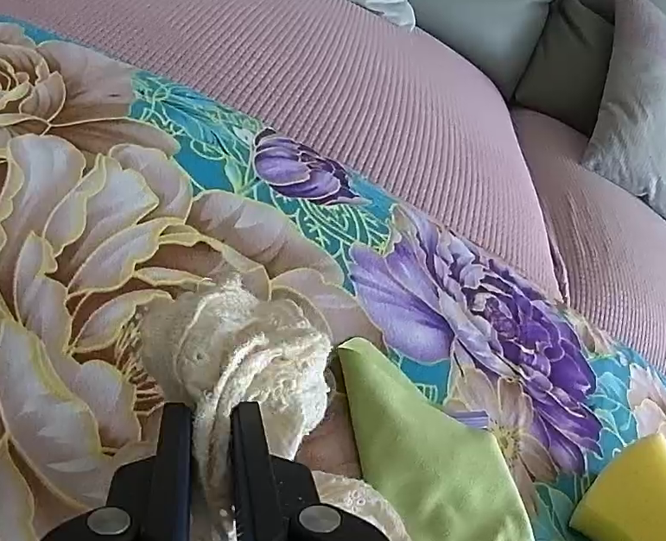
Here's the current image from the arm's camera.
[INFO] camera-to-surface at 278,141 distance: 14.1 inches.
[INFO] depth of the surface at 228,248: 10.3 inches.
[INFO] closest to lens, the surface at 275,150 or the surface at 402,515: The surface at 402,515.
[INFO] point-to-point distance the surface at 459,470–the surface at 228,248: 6.0 inches.
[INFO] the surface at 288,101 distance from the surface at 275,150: 3.2 inches.
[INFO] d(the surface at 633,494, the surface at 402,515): 5.6 inches.
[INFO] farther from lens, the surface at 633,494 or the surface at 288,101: The surface at 288,101.
